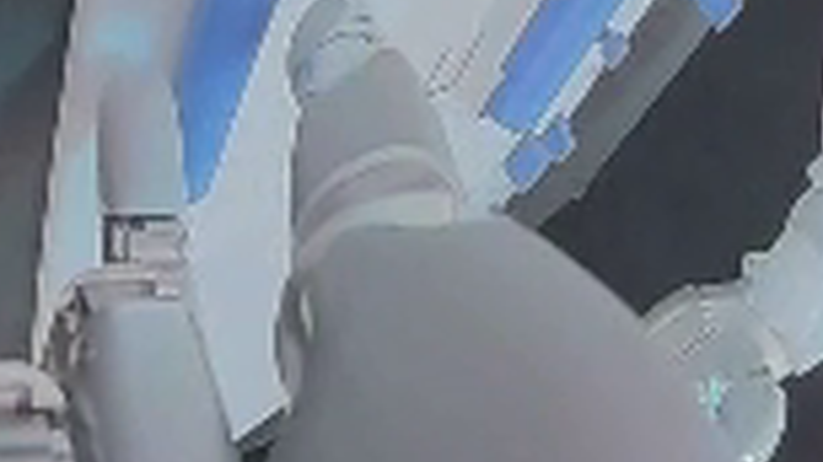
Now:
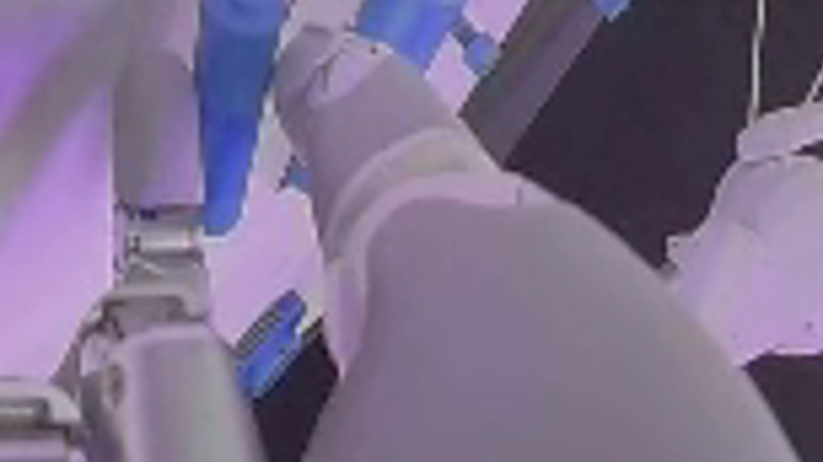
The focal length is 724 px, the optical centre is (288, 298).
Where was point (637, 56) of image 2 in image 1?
[718, 93]
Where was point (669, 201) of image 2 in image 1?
[750, 217]
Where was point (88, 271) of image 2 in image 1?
hidden
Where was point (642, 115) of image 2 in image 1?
[720, 148]
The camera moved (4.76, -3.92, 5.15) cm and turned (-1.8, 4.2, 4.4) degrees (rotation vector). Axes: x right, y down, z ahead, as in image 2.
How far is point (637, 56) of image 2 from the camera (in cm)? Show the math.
In image 1: (718, 93)
Lens distortion: too large to triangulate
Depth ~ 71.2 cm
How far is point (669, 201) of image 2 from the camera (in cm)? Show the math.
In image 1: (750, 217)
Lens distortion: too large to triangulate
Depth ~ 74.6 cm
